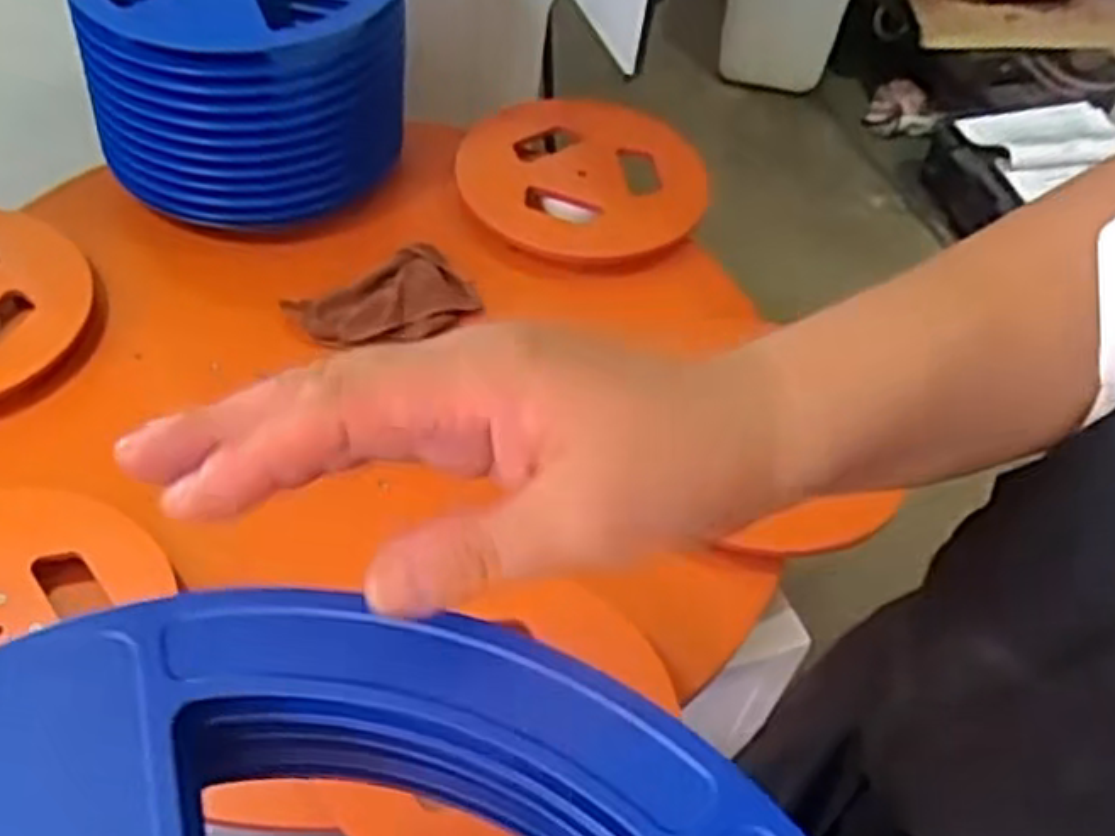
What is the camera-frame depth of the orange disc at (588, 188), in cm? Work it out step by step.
Opposite edges: (455, 183), (709, 183)
Real span across the line of sight ≈ 27.7 cm
Apparent span = 709 - 455 = 254 px
Focal length ≈ 1110 px
Depth = focal length × real span / apparent span = 1110 × 27.7 / 254 = 121.1 cm
